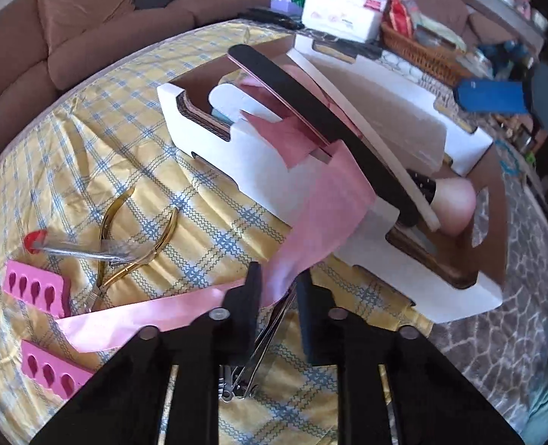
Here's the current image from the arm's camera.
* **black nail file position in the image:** (x=317, y=118)
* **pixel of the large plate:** not found
